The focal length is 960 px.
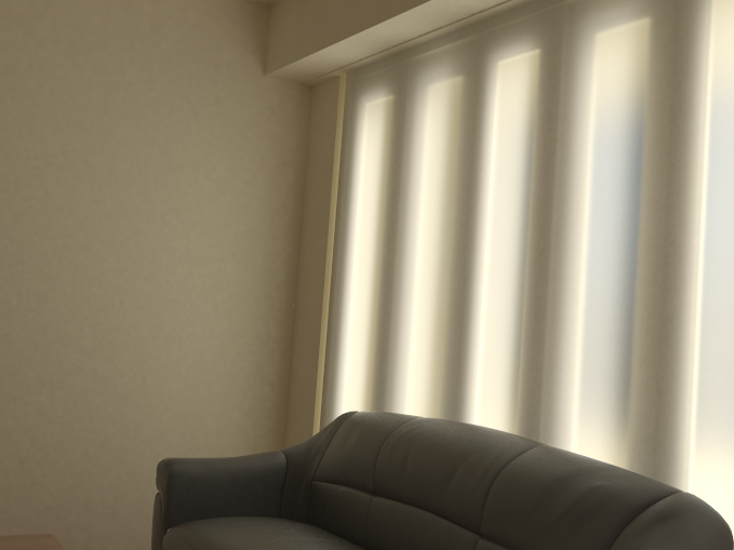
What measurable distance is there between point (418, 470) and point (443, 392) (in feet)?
2.22

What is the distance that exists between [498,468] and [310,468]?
49.2 inches

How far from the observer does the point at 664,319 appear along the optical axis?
3051mm

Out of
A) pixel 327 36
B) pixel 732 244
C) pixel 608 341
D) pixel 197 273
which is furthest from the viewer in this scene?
pixel 197 273

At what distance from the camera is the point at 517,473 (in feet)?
9.97

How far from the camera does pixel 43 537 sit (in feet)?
10.5

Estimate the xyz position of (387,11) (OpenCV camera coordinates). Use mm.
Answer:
(90, -1163, 4196)

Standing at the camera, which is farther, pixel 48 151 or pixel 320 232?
pixel 320 232

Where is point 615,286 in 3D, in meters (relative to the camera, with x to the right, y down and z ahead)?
(0.84, 0.04, 3.25)

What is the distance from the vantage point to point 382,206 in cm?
465

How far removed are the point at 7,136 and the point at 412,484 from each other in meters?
2.69

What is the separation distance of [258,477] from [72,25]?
8.12 feet

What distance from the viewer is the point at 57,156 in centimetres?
479

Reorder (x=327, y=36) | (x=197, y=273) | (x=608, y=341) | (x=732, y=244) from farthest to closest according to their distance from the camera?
(x=197, y=273) → (x=327, y=36) → (x=608, y=341) → (x=732, y=244)

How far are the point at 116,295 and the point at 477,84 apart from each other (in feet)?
7.14

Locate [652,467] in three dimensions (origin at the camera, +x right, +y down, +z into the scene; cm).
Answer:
(90, 61, 305)

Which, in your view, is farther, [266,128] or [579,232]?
[266,128]

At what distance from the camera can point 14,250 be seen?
4.69m

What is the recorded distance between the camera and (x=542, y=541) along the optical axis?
2.84 meters

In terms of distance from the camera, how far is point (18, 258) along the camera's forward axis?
470 cm

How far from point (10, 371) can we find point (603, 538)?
313cm

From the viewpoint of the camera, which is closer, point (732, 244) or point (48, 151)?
point (732, 244)

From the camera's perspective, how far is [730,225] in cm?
286
